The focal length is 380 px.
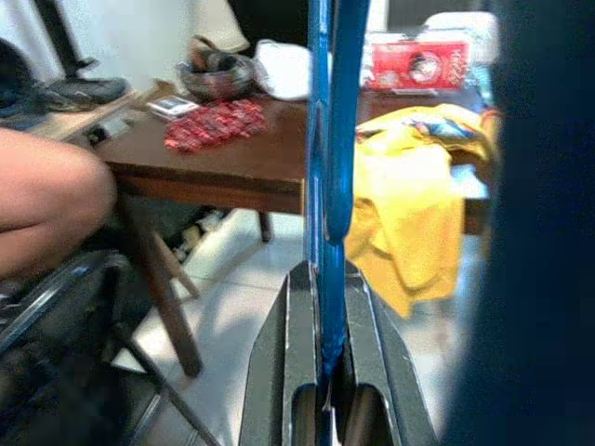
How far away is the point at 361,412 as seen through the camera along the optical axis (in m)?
0.068

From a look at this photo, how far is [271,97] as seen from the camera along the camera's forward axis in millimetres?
827

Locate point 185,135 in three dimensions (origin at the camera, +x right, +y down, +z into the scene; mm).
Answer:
(-207, -164, 675)

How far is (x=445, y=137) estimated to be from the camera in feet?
1.811

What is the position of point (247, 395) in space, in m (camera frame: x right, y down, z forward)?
(-0.010, 0.030, 0.068)

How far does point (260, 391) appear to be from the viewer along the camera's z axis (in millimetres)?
67

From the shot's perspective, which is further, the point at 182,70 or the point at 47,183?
the point at 182,70

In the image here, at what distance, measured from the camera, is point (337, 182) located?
0.064 meters

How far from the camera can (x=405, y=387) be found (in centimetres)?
6.8

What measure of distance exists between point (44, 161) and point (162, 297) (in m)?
0.414

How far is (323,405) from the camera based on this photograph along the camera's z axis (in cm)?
7.2

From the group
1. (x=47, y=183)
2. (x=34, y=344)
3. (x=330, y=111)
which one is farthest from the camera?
(x=47, y=183)

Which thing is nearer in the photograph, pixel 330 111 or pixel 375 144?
pixel 330 111

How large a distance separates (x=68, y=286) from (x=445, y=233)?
1.409 ft

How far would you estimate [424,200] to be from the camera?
1.527ft

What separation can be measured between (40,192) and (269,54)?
0.650 meters

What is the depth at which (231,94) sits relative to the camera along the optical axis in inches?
31.45

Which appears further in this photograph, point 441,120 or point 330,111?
point 441,120

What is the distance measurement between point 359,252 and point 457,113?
283 millimetres

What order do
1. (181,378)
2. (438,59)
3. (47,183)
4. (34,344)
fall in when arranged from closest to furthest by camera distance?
(34,344) → (47,183) → (438,59) → (181,378)

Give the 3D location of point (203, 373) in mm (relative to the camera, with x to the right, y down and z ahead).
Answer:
(-266, 396, 1023)

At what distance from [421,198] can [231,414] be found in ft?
2.475

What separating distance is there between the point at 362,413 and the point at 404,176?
0.455m
